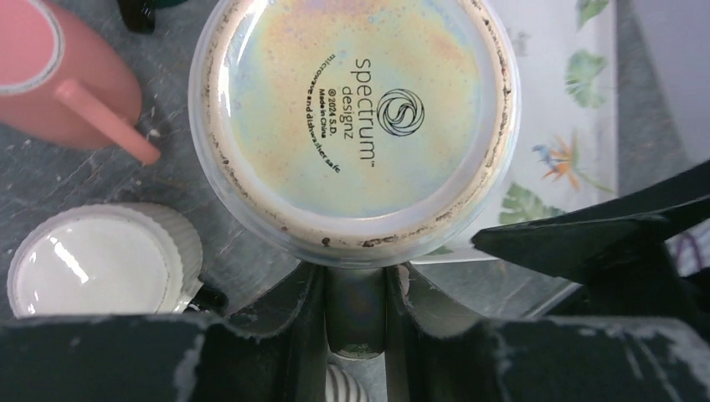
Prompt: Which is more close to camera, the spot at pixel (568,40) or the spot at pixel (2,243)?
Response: The spot at pixel (2,243)

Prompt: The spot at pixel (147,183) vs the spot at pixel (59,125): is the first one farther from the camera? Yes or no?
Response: Yes

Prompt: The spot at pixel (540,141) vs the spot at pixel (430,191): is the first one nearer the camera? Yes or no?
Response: No

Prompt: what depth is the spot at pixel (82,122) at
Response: Approximately 219 mm

